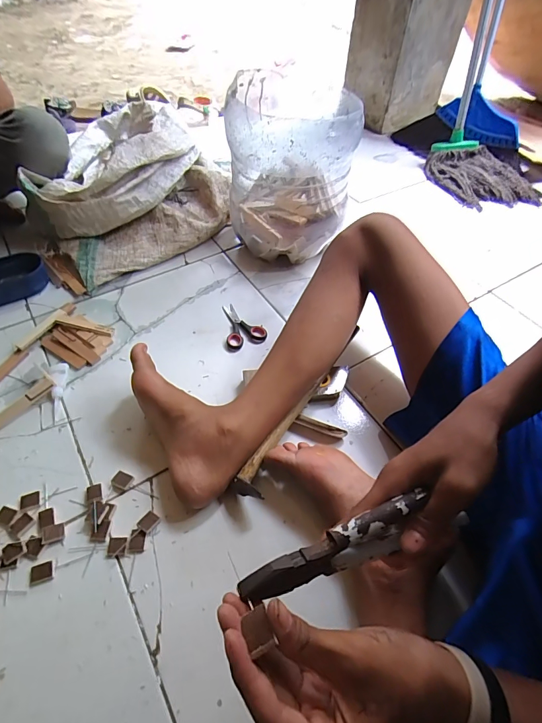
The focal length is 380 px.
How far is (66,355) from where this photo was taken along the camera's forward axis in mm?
633

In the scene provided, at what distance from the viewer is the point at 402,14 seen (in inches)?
40.42

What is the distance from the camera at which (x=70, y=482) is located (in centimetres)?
51.0

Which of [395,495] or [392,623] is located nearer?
[395,495]

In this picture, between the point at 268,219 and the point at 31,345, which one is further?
the point at 268,219

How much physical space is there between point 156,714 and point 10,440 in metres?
0.393

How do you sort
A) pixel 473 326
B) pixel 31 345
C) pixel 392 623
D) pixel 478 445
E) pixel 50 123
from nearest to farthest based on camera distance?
pixel 478 445 → pixel 392 623 → pixel 473 326 → pixel 31 345 → pixel 50 123

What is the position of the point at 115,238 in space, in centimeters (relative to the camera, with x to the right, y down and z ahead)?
(-33.3, -26.3, 80.3)

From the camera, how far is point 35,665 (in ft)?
1.284

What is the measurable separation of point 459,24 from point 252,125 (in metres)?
0.994

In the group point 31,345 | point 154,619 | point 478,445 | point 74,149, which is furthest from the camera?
point 74,149

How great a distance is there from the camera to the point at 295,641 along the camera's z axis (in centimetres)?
22.2

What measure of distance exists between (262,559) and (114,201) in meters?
0.678

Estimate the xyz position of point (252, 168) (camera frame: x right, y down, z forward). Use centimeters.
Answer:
(-3.0, -32.4, 62.9)

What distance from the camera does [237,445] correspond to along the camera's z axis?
0.484m

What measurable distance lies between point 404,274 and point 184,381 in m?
0.383

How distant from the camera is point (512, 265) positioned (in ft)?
2.720

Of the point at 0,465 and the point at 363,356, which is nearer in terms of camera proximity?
the point at 0,465

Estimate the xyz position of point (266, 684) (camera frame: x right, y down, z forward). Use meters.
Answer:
(-0.002, 0.180, 0.209)

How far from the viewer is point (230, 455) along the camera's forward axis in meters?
0.481

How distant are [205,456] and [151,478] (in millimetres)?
102

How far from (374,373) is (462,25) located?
1191 mm

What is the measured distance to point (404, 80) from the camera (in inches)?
44.86
